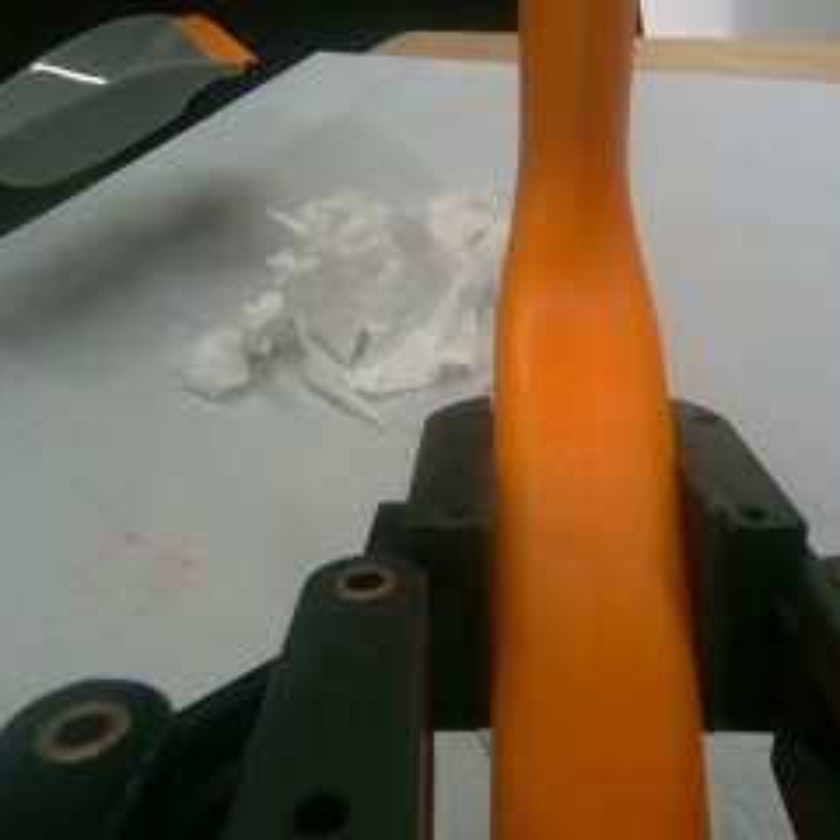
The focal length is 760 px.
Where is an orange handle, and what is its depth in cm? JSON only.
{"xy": [600, 743], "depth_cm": 7.1}
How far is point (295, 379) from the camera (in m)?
0.33
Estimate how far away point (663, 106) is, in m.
0.43
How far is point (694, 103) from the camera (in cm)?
42.3
